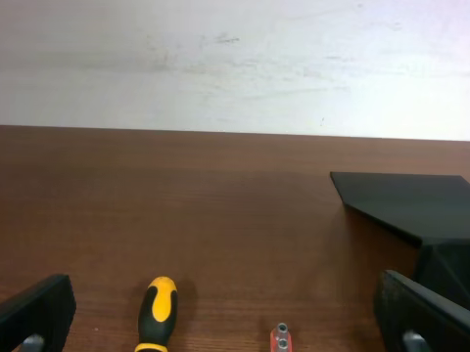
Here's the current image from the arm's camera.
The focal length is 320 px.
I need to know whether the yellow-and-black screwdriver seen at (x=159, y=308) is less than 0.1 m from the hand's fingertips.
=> no
